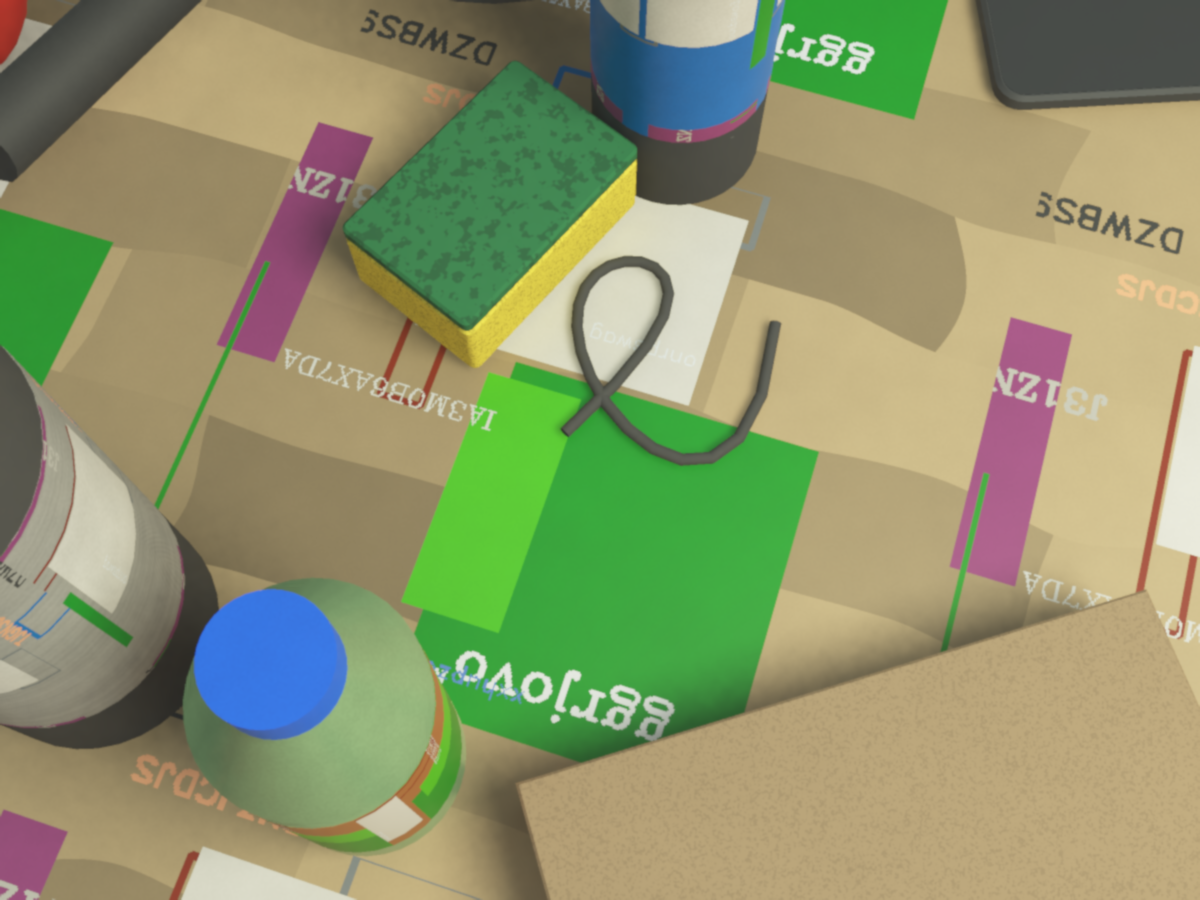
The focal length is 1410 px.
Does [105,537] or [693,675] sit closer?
[105,537]

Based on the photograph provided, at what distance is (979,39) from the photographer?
521mm

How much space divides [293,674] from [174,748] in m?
0.157

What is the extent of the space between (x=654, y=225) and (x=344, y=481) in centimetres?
14.0

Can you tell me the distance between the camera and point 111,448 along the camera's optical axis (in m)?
0.465

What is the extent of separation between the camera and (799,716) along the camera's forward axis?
39.9 cm

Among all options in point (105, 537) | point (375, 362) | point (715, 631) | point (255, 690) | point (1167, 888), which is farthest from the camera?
point (375, 362)

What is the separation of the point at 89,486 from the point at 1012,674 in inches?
10.02

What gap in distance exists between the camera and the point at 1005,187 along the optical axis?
0.499 meters

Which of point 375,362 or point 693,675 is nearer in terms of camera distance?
point 693,675

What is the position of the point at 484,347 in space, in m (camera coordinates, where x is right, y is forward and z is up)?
(-0.038, 0.465, 0.034)

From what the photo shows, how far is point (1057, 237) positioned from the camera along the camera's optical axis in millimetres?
492

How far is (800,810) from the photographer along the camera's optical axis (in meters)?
0.390

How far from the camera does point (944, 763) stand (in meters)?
0.394

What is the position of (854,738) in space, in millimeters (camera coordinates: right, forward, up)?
(72, 397, -81)

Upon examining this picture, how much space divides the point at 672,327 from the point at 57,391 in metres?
0.208

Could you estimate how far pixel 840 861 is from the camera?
15.17 inches
